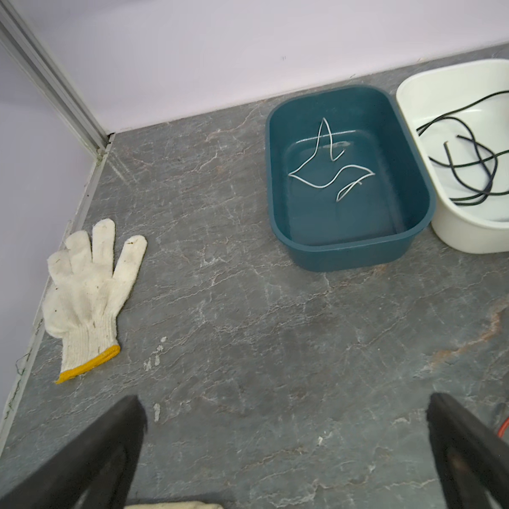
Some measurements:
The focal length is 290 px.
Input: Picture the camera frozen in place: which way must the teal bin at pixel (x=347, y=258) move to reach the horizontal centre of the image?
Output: Left
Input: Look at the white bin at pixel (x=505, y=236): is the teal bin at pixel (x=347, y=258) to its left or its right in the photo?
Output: Left
